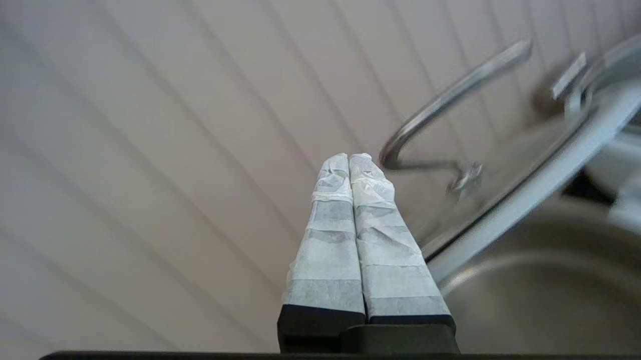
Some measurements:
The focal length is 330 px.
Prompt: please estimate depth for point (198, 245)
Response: about 0.414 meters

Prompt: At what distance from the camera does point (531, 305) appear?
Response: about 0.412 meters

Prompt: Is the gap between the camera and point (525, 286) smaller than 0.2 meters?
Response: no

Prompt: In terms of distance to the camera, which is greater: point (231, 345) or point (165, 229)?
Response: point (231, 345)

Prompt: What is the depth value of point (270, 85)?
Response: about 0.397 meters

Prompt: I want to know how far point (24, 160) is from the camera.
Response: about 0.325 meters

